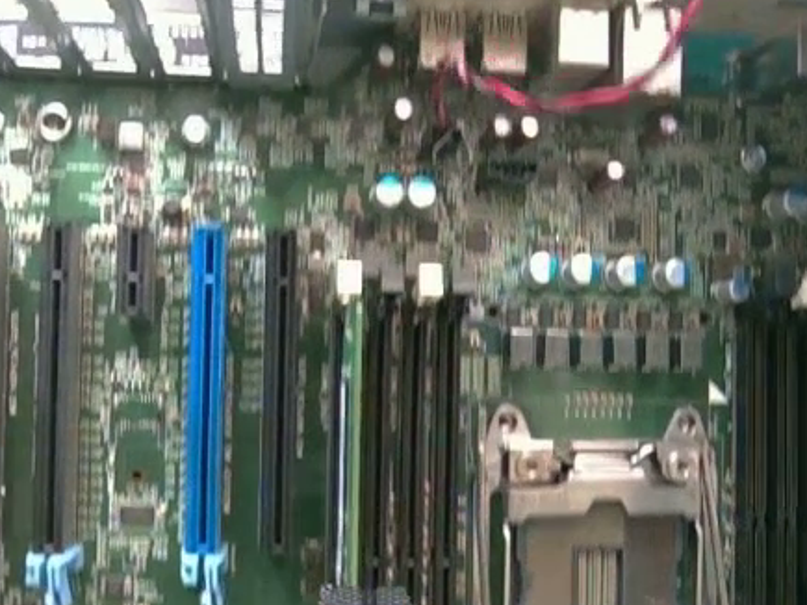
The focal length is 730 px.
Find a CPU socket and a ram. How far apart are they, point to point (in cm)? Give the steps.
CPU socket: at (596, 559), depth ≈ 21.5 cm
Ram: at (342, 440), depth ≈ 20.6 cm
Offset across the image ≈ 8.4 cm
Depth offset = 21.5 − 20.6 = 0.9 cm
Distance = √(offset across the image² + depth offset²) = √(8.4² + 0.9²) = 8.4 cm
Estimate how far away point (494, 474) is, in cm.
21.4
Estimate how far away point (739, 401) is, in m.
0.222
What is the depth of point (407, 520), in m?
0.210
